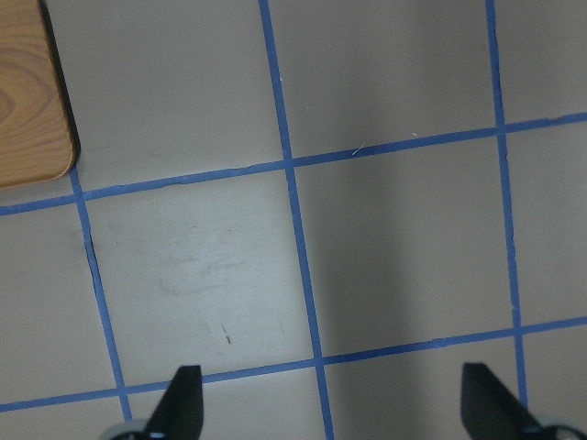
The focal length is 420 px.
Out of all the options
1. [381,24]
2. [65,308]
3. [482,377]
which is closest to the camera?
[482,377]

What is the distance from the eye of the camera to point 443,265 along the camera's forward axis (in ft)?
1.623

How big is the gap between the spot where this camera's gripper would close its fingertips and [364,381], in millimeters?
385

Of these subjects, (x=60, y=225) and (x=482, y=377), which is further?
(x=60, y=225)

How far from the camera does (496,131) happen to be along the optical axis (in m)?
0.474

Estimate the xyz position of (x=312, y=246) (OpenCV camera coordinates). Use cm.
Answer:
(1.7, 3.1, 49.1)

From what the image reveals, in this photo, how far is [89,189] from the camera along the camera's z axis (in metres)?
0.480

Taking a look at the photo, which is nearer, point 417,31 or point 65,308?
point 417,31

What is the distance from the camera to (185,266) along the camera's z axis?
49.3cm

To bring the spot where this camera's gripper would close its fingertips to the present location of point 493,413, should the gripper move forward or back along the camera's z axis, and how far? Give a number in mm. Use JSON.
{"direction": "back", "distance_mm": 39}

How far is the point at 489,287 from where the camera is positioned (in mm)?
498

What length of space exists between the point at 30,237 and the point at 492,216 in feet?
1.745

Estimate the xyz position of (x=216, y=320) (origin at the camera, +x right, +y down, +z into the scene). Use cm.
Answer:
(-9.5, 12.0, 50.2)

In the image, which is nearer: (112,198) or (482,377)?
(482,377)

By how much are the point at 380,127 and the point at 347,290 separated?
190 millimetres

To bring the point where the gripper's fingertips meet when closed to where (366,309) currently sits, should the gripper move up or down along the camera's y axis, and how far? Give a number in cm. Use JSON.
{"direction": "down", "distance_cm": 4.8}

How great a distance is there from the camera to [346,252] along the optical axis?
492mm

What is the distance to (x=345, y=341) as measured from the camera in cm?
50.6

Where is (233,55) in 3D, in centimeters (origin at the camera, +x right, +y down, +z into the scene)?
(-7.0, -17.8, 46.2)

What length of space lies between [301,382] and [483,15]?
46.6 cm

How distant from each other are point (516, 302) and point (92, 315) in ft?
1.646

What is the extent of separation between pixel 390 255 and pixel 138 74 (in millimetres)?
347

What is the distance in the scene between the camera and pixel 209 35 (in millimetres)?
459

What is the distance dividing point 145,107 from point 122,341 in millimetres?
274

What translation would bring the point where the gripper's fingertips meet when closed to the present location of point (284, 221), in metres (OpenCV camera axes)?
(-0.026, -0.056, 0.326)

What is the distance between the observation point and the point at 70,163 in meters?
0.470

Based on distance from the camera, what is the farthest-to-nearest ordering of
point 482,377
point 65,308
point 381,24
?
1. point 65,308
2. point 381,24
3. point 482,377
